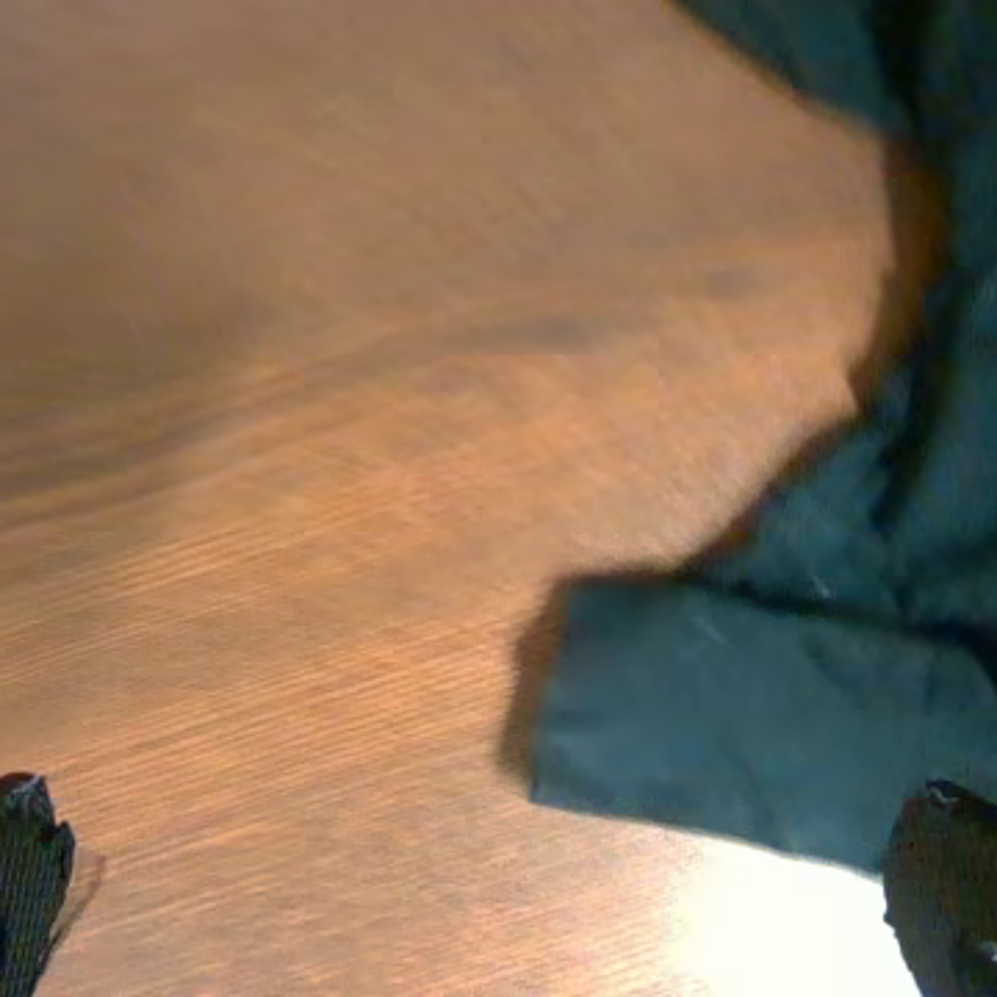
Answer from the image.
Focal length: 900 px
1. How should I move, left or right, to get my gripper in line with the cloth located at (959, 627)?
right
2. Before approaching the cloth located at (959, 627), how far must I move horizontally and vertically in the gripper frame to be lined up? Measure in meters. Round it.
0.14 to the right; 0.07 down
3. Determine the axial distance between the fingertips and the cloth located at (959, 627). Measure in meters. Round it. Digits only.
0.14
